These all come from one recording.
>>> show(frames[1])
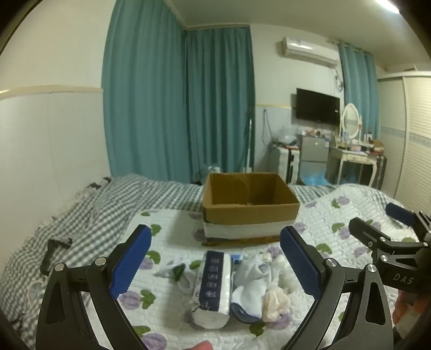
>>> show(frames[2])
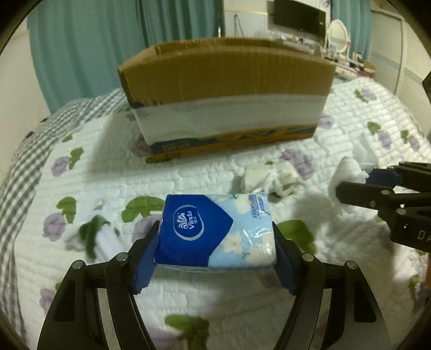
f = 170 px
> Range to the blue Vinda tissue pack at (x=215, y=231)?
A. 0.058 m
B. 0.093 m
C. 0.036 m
B. 0.093 m
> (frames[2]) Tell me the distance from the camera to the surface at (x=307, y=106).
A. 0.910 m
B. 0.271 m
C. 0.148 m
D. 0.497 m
C. 0.148 m
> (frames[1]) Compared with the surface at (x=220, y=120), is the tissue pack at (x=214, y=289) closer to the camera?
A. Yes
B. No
A. Yes
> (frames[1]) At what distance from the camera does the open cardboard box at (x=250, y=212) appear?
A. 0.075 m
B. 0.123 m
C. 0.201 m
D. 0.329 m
D. 0.329 m
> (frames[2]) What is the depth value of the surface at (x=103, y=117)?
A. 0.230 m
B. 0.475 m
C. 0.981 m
A. 0.230 m
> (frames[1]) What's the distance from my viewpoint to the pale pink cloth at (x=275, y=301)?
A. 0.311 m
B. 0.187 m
B. 0.187 m
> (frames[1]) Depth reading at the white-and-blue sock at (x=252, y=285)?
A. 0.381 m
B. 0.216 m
B. 0.216 m
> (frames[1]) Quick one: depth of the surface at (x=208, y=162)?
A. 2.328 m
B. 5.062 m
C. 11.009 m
A. 2.328 m
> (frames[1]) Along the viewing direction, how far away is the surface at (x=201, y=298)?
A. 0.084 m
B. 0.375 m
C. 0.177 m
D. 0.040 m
C. 0.177 m
